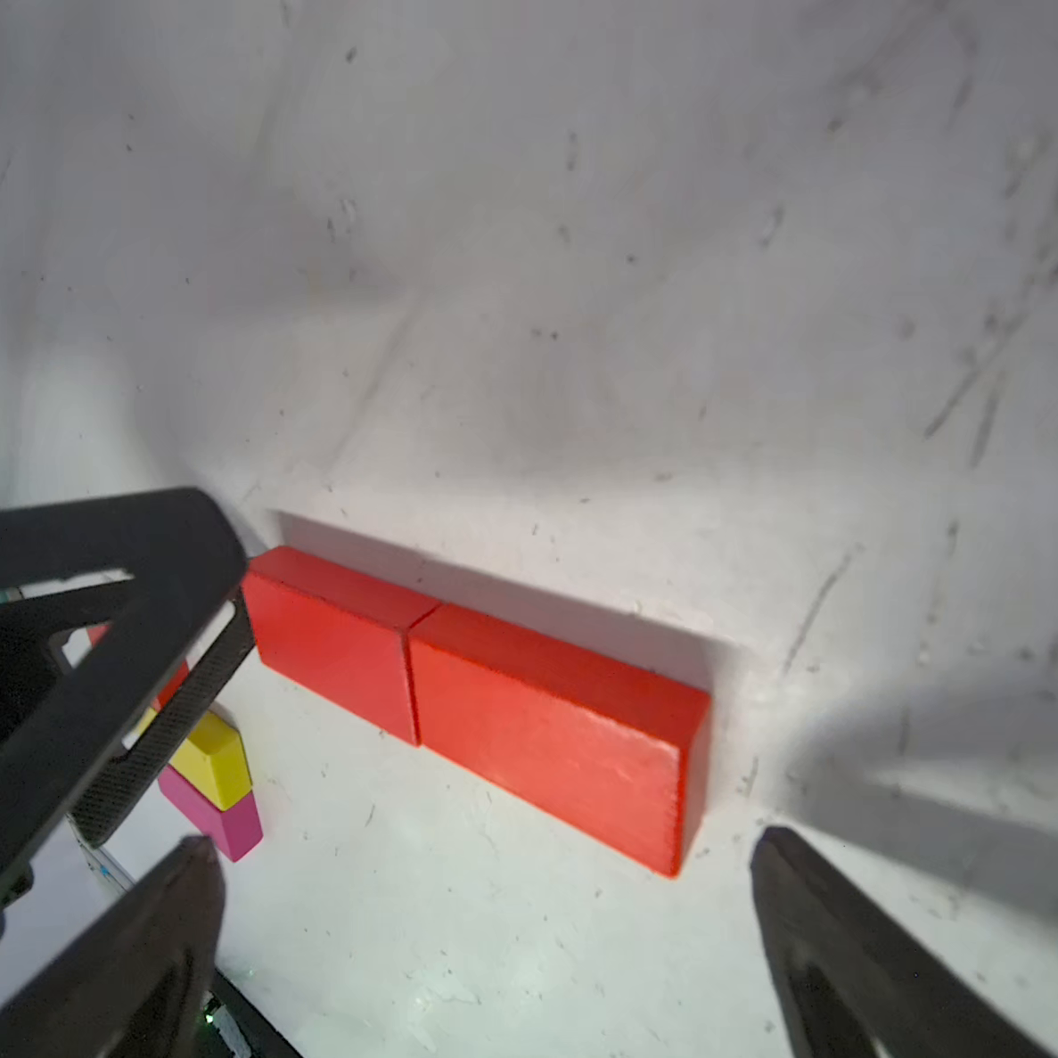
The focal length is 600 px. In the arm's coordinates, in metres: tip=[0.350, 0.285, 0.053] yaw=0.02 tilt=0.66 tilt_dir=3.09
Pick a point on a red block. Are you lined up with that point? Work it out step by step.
Red block: at (584, 733)
Spot straight below the gripper: (559, 775)
Gap right in the picture: about 0.005 m
Gap up in the picture: about 0.012 m
Picture right, in the arm's axes = (cos(yaw), sin(yaw)) = (cos(0.02), sin(0.02)) = (1.000, 0.020)
Picture up, in the arm's axes = (-sin(yaw), cos(yaw)) = (-0.020, 1.000)
Move = gap right * picture right + gap up * picture up = 0.005 * (1.000, 0.020) + 0.012 * (-0.020, 1.000) = (0.005, 0.012) m
New position = tip + move = (0.350, 0.285) + (0.005, 0.012) = (0.355, 0.297) m
Length of the move = sqrt(0.005^2 + 0.012^2) = 0.013 m
Lined up (within 0.02 m)? 0.013 < 0.02, so yes
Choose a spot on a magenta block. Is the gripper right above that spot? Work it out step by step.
Magenta block: at (233, 826)
Spot straight below the gripper: (559, 775)
Gap right in the picture: about -0.152 m
Gap up in the picture: about -0.125 m
Picture right, in the arm's axes = (cos(yaw), sin(yaw)) = (cos(0.02), sin(0.02)) = (1.000, 0.020)
Picture up, in the arm's axes = (-sin(yaw), cos(yaw)) = (-0.020, 1.000)
Move = gap right * picture right + gap up * picture up = -0.152 * (1.000, 0.020) + (-0.125) * (-0.020, 1.000) = (-0.149, -0.128) m
New position = tip + move = (0.350, 0.285) + (-0.149, -0.128) = (0.201, 0.157) m
Length of the move = sqrt((-0.149)^2 + (-0.128)^2) = 0.196 m
Lined up (within 0.02 m)? 0.196 >= 0.02, so no
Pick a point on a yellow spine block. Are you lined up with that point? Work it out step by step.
Yellow spine block: at (209, 759)
Spot straight below the gripper: (559, 775)
Gap right in the picture: about -0.151 m
Gap up in the picture: about -0.087 m, after correcting for the viewing angle (in raw pixels, the point is above the landing spot)
Picture right, in the arm's axes = (cos(yaw), sin(yaw)) = (cos(0.02), sin(0.02)) = (1.000, 0.020)
Picture up, in the arm's axes = (-sin(yaw), cos(yaw)) = (-0.020, 1.000)
Move = gap right * picture right + gap up * picture up = -0.151 * (1.000, 0.020) + (-0.087) * (-0.020, 1.000) = (-0.149, -0.090) m
New position = tip + move = (0.350, 0.285) + (-0.149, -0.090) = (0.201, 0.195) m
Length of the move = sqrt((-0.149)^2 + (-0.090)^2) = 0.174 m
Lined up (within 0.02 m)? 0.174 >= 0.02, so no
